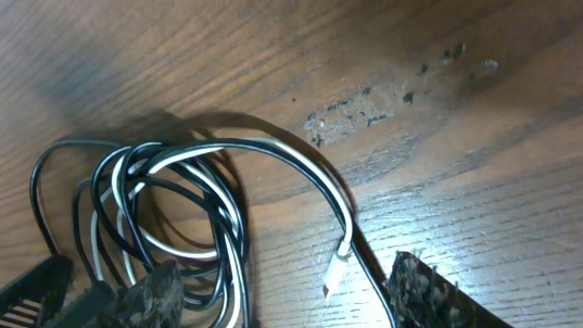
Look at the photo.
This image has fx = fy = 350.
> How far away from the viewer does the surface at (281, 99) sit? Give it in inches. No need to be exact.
roughly 7 in
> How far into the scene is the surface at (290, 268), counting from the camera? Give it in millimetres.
roughly 193 mm
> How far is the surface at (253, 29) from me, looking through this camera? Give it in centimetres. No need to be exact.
roughly 17 cm
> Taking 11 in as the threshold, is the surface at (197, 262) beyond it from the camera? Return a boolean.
false
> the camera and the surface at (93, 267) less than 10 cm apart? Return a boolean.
false
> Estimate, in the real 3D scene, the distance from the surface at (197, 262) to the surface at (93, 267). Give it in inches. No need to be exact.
roughly 4 in
